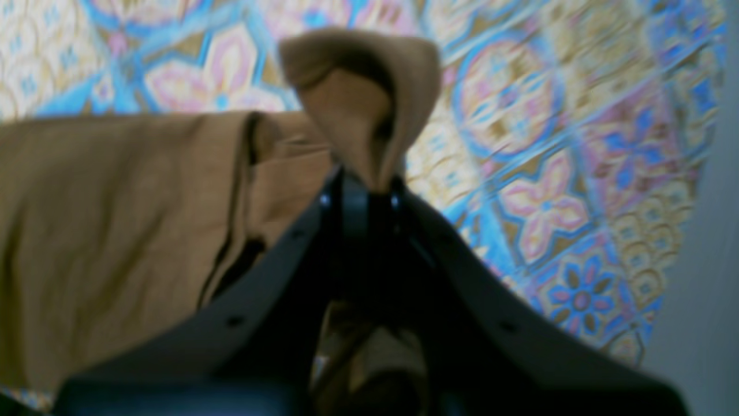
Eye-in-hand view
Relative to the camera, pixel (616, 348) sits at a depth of 28cm.
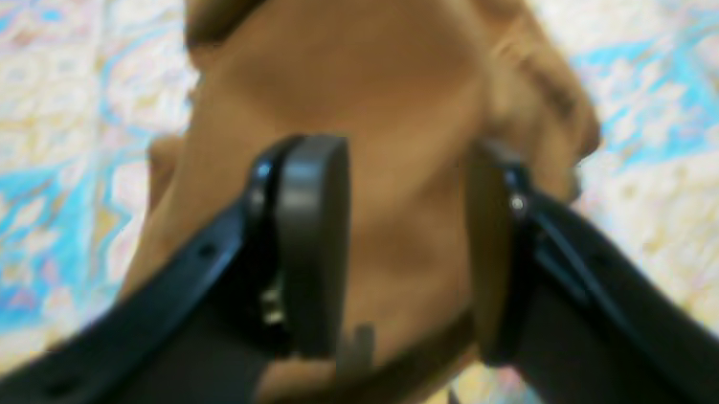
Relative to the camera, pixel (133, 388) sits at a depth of 6cm.
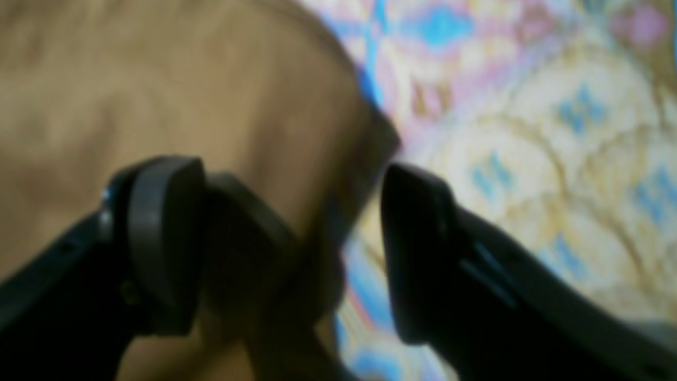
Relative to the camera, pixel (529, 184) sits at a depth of 13cm.
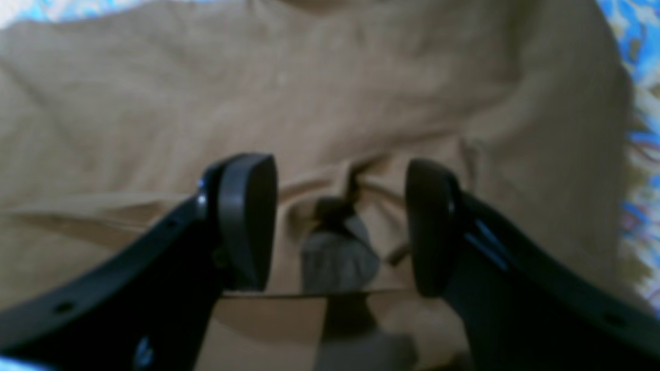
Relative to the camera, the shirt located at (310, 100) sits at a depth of 21cm.
